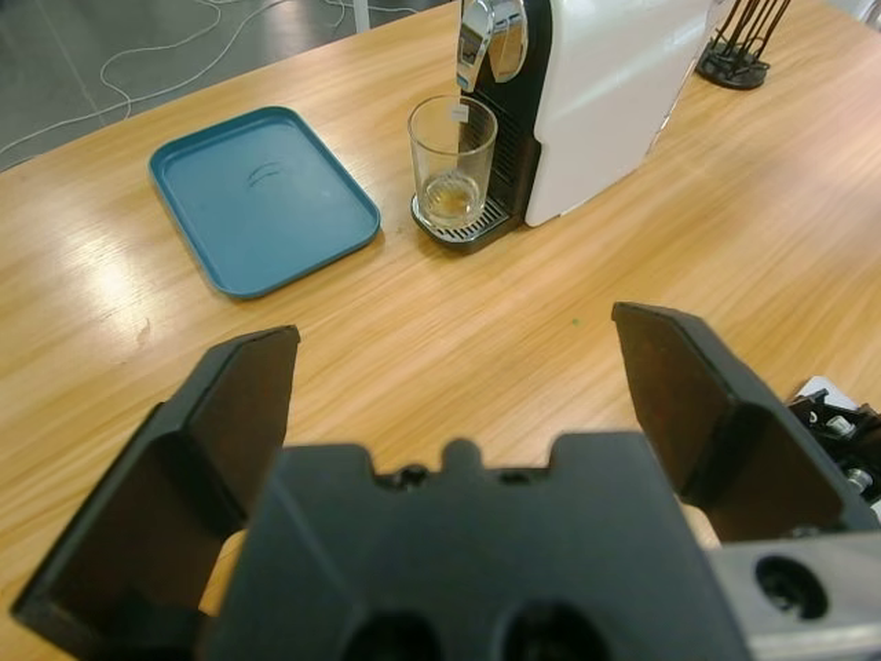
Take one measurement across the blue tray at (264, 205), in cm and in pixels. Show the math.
Physical span ~ 17.1 cm
Edge pixels: (184, 235), (335, 160)
Span in the image = sqrt((335 - 184)**2 + (235 - 160)**2) = 169 px
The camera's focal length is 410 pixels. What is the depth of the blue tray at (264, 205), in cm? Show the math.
Depth = focal length * physical span / span in the image = 410 * 17.1 / 169 = 41.5 cm
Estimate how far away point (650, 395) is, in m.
0.100
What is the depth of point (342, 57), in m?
0.544
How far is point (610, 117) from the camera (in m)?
0.350
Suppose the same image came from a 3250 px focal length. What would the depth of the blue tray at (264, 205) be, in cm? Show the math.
Depth = focal length * physical span / span in the image = 3250 * 17.1 / 169 = 328.8 cm
